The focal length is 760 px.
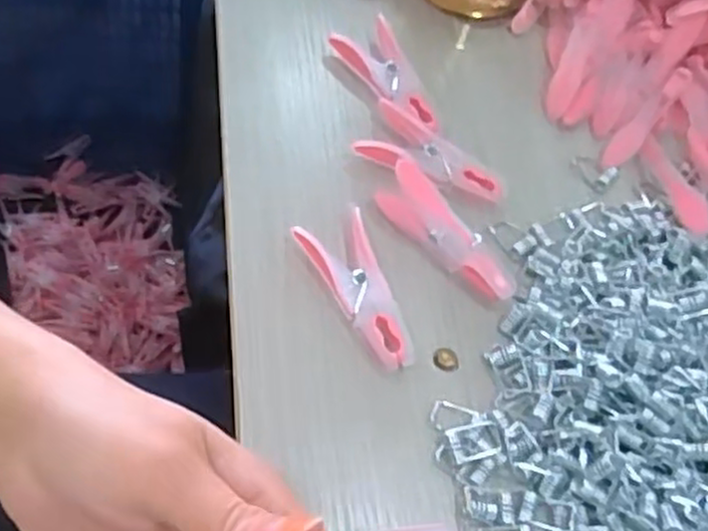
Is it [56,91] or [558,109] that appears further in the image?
[56,91]

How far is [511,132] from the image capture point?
437mm

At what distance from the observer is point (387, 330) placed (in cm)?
34.3

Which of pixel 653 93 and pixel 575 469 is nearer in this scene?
pixel 575 469

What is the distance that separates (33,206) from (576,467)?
1.010 m

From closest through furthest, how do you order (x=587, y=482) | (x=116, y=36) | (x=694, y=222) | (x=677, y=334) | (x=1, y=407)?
(x=1, y=407) → (x=587, y=482) → (x=677, y=334) → (x=694, y=222) → (x=116, y=36)

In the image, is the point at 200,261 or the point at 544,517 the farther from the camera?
the point at 200,261

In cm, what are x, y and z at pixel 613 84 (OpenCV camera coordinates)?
(14.3, -10.0, 43.8)

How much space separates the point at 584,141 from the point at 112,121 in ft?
3.231

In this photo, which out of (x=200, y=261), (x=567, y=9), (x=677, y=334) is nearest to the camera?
(x=677, y=334)

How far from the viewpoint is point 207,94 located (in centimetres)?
119.7

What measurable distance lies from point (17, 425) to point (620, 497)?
0.761ft

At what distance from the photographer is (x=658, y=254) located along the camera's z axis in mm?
383

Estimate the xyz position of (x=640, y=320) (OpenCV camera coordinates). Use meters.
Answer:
(0.128, 0.025, 0.352)

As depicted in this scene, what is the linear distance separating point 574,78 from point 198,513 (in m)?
0.330

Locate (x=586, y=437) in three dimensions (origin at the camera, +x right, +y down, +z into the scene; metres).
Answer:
(0.097, 0.072, 0.325)

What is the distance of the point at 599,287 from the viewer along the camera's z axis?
36.9 cm

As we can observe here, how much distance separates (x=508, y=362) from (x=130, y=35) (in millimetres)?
943

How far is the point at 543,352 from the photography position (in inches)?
13.77

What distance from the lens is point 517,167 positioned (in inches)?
16.61

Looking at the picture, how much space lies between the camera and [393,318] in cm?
34.5

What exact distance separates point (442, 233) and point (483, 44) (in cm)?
15.4

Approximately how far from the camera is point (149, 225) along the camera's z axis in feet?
3.789
